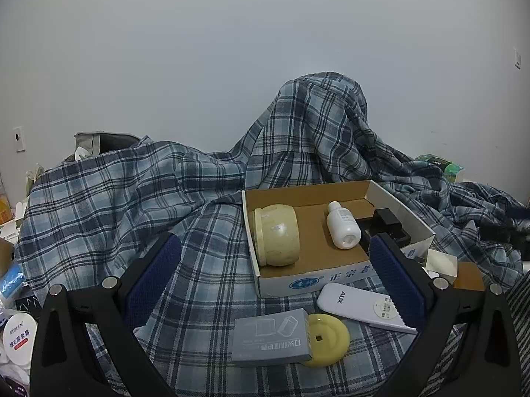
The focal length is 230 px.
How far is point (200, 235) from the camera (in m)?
0.28
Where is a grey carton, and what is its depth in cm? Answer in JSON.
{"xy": [276, 338], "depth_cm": 14.6}
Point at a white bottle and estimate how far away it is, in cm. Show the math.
Location: (344, 229)
Edge pixels: (329, 230), (354, 218)
Span in pixels = sqrt((354 - 329)^2 + (230 - 218)^2) = 28 px
True span ≈ 3.7 cm
Distance = focal length * true span / span in pixels = 230 * 3.7 / 28 = 30.4 cm
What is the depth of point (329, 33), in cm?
45.2
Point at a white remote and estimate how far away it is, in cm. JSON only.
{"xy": [340, 300], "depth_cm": 19.6}
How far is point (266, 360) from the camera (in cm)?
13.0
